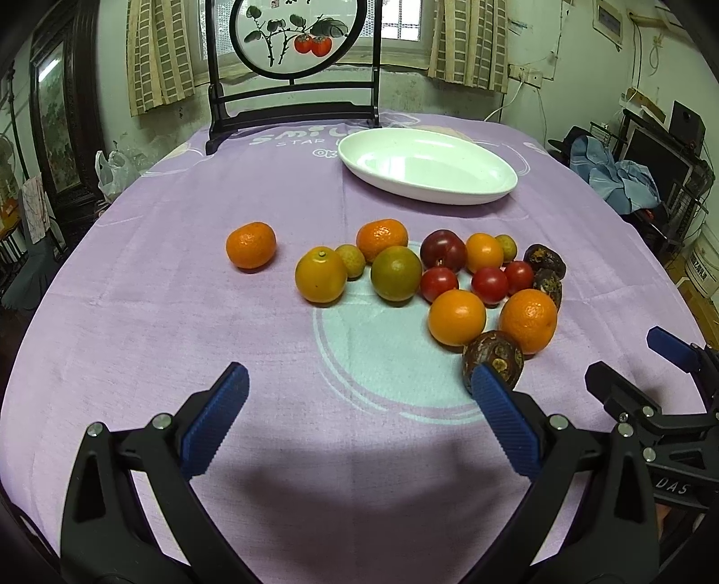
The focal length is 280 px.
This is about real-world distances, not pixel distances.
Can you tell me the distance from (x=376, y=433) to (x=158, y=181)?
475 millimetres

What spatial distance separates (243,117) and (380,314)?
0.545 meters

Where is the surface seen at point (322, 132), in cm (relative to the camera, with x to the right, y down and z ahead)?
(-7.0, -29.5, 47.3)

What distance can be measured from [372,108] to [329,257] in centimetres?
44.2

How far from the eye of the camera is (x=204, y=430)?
6.8 cm

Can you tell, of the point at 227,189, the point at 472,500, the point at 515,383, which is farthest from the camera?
the point at 227,189

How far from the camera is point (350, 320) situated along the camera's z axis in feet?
0.627

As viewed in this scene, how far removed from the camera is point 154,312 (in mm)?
186

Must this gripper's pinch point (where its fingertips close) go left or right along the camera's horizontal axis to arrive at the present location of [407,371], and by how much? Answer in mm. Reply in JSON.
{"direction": "right", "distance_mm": 30}

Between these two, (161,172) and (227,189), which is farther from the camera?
(161,172)

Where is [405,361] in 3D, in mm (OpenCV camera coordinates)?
(29, 48, 169)

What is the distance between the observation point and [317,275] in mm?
182

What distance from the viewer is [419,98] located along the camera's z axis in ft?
3.166

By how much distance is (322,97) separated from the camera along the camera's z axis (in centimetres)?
95.5

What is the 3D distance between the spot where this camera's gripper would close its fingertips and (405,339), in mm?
59

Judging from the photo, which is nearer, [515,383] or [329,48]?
[515,383]

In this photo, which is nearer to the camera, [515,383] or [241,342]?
[515,383]

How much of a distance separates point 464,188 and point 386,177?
0.420 feet

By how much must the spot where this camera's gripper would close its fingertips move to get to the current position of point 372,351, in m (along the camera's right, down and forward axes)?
(0.009, 0.008, 0.044)

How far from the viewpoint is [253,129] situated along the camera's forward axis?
1.719ft

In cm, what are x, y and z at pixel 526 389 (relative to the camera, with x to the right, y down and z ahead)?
(11.3, 7.0, 15.2)

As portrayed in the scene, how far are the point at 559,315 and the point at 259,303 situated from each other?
0.250 m

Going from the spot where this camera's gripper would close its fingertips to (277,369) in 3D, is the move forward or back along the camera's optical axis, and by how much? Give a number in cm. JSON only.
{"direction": "forward", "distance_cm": 3.3}

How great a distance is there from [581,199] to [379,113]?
0.495m

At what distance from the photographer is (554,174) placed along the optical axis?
1.327ft

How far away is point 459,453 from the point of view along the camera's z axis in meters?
0.126

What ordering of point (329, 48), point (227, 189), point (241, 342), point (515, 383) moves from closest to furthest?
point (515, 383)
point (241, 342)
point (227, 189)
point (329, 48)
